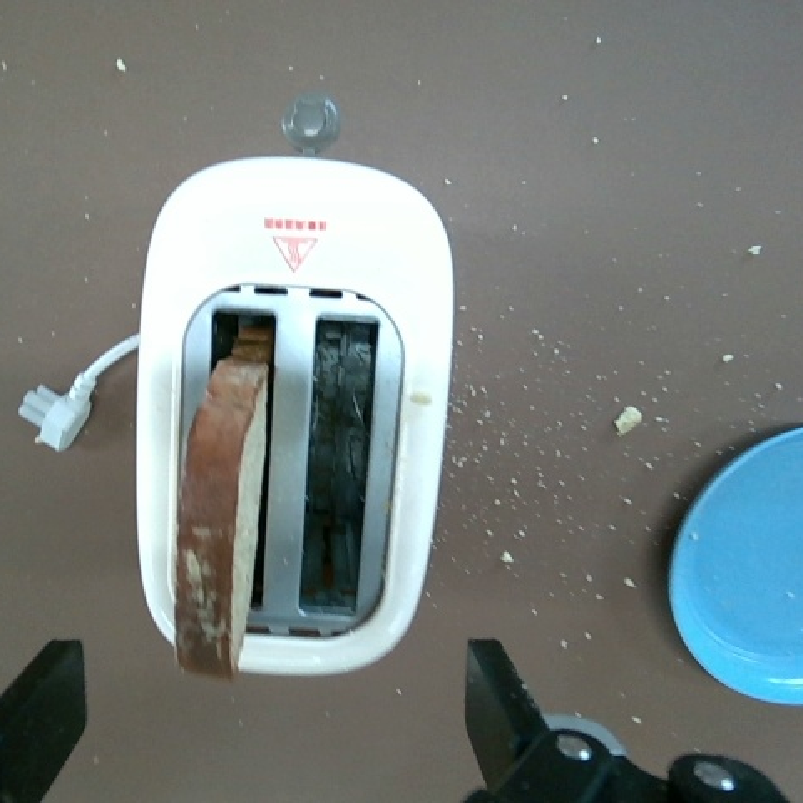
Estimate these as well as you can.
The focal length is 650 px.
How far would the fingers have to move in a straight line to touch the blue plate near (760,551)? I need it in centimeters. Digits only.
41.8
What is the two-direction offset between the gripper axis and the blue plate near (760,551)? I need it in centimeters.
31.2 right, then 5.9 down
